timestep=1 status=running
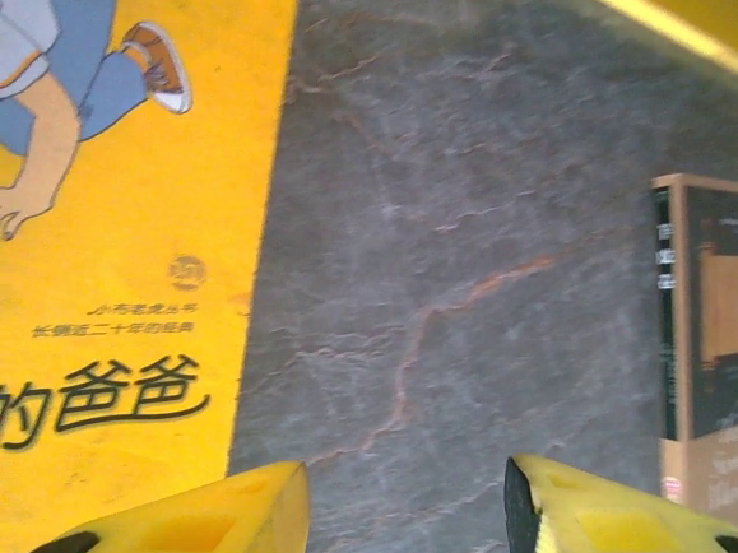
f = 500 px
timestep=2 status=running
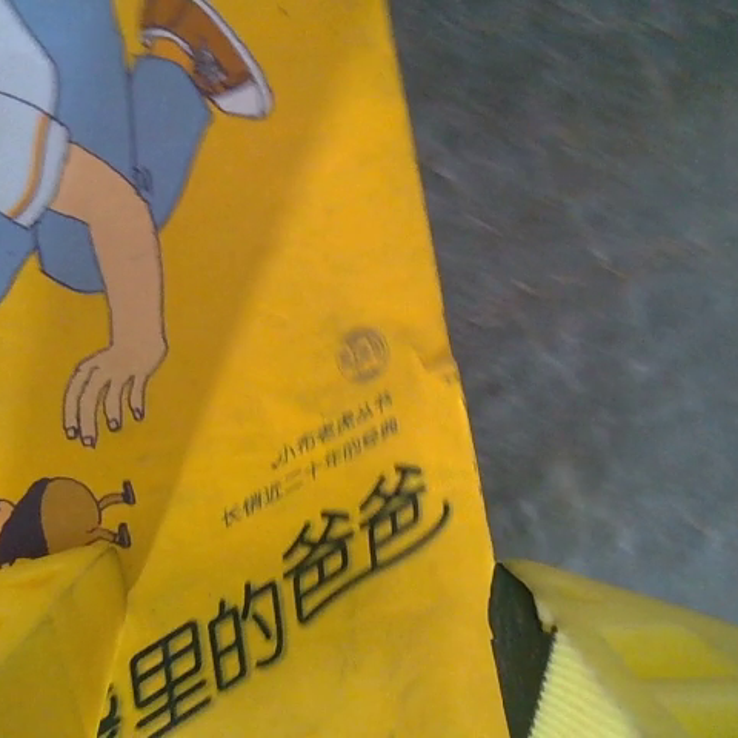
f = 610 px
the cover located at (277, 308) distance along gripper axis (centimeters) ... 2.8
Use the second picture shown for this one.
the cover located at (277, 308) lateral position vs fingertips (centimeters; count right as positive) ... -0.5
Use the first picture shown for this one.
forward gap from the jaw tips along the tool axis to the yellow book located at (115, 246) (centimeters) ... 4.8
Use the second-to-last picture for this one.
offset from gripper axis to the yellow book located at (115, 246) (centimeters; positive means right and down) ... -7.4, -2.9
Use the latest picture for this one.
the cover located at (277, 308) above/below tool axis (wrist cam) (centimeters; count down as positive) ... -3.7
